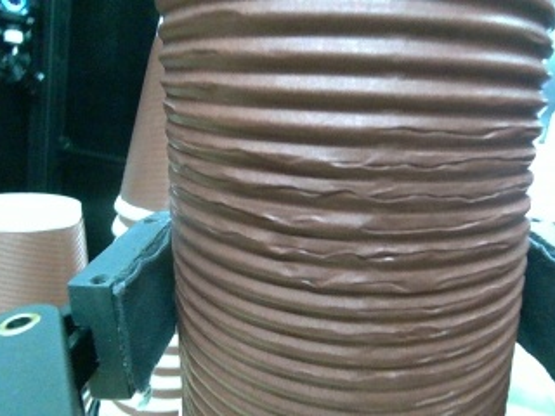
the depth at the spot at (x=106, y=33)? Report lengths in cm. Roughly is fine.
125 centimetres

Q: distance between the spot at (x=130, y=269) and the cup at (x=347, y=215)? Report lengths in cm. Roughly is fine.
4 centimetres

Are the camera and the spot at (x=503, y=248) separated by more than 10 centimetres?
no

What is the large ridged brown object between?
Two dark gripper jaws

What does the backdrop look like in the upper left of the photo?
It is very dark, almost black, with some equipment faintly visible.

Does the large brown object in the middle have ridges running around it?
Yes, it is ridged.

